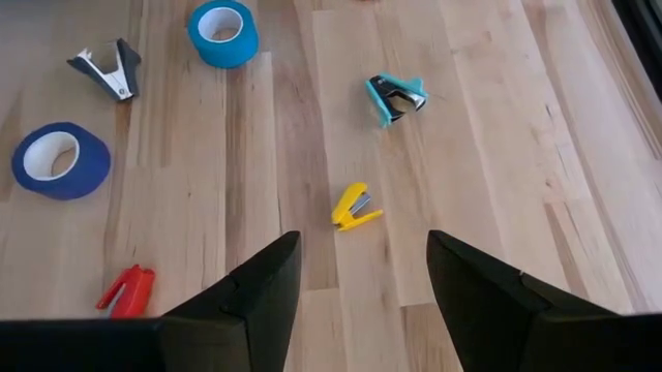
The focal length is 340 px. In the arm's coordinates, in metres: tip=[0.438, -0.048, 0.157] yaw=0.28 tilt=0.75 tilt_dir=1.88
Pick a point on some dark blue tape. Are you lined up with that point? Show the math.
Dark blue tape: at (79, 182)
Where the gripper would land if lowered vertically: (357, 290)
Gap right in the image ~ -0.225 m
Gap up in the image ~ 0.081 m
Image right, in the arm's axes = (cos(yaw), sin(yaw)) = (cos(0.28), sin(0.28)) = (0.961, 0.276)
Image up, in the arm's axes = (-sin(yaw), cos(yaw)) = (-0.276, 0.961)
Move = gap right * image right + gap up * image up = -0.225 * (0.961, 0.276) + 0.081 * (-0.276, 0.961) = (-0.239, 0.016) m
Target = tip + move = (0.438, -0.048) + (-0.239, 0.016) = (0.199, -0.032) m
Length of the move = sqrt((-0.239)**2 + 0.016**2) = 0.240 m
Lined up (within 0.02 m)? 0.240 >= 0.02, so no
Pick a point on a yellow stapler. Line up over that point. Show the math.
Yellow stapler: at (355, 199)
Where the gripper would land if lowered vertically: (357, 290)
Gap right in the image ~ -0.001 m
Gap up in the image ~ 0.067 m
Image right, in the arm's axes = (cos(yaw), sin(yaw)) = (cos(0.28), sin(0.28)) = (0.961, 0.276)
Image up, in the arm's axes = (-sin(yaw), cos(yaw)) = (-0.276, 0.961)
Move = gap right * image right + gap up * image up = -0.001 * (0.961, 0.276) + 0.067 * (-0.276, 0.961) = (-0.019, 0.064) m
Target = tip + move = (0.438, -0.048) + (-0.019, 0.064) = (0.419, 0.016) m
Length of the move = sqrt((-0.019)**2 + 0.064**2) = 0.067 m
Lined up before moving (within 0.02 m)? 0.067 >= 0.02, so no
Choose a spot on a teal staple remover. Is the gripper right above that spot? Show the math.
Teal staple remover: at (385, 86)
Where the gripper would land if lowered vertically: (357, 290)
Gap right in the image ~ 0.029 m
Gap up in the image ~ 0.175 m
Image right, in the arm's axes = (cos(yaw), sin(yaw)) = (cos(0.28), sin(0.28)) = (0.961, 0.276)
Image up, in the arm's axes = (-sin(yaw), cos(yaw)) = (-0.276, 0.961)
Move = gap right * image right + gap up * image up = 0.029 * (0.961, 0.276) + 0.175 * (-0.276, 0.961) = (-0.020, 0.176) m
Target = tip + move = (0.438, -0.048) + (-0.020, 0.176) = (0.418, 0.128) m
Length of the move = sqrt((-0.020)**2 + 0.176**2) = 0.177 m
Lined up (within 0.02 m)? 0.177 >= 0.02, so no
